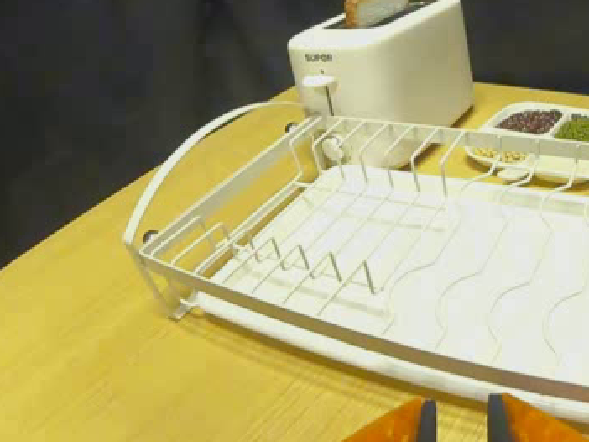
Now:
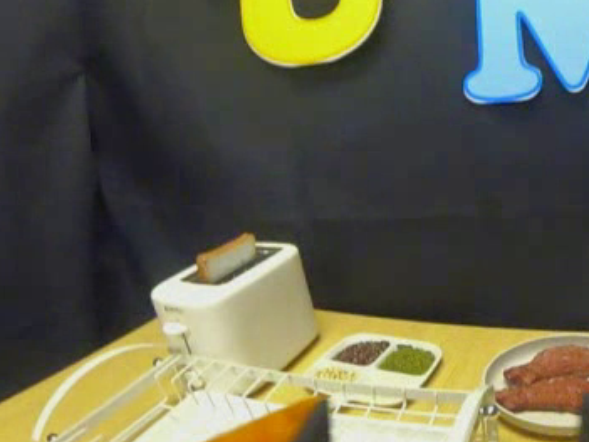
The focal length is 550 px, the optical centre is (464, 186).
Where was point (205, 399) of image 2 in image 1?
[350, 173]
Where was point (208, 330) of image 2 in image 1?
[359, 80]
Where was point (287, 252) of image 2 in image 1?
[447, 2]
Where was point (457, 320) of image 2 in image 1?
out of view
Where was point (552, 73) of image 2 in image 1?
out of view
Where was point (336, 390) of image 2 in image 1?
[526, 153]
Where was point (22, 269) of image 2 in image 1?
[117, 69]
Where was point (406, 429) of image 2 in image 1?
out of view
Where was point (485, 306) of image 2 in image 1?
out of view
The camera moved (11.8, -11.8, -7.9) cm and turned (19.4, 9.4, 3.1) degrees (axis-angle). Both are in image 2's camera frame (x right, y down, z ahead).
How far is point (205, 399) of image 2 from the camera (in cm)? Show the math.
Same point in image 1: (350, 173)
Lens distortion: too large to triangulate
Depth ≈ 57.5 cm
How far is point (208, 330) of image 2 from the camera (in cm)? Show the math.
Same point in image 1: (359, 80)
Lens distortion: too large to triangulate
Depth ≈ 57.6 cm
